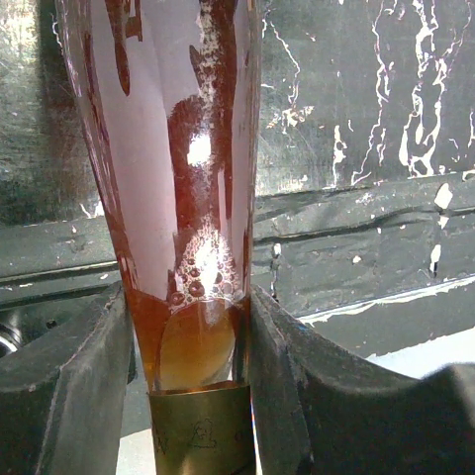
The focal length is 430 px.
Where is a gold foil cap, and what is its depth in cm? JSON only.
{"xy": [203, 434], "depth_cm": 11.8}
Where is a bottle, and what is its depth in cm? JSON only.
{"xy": [162, 56], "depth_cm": 11.0}
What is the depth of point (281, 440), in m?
0.089
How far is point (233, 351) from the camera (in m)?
0.124
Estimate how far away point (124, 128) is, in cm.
11.6
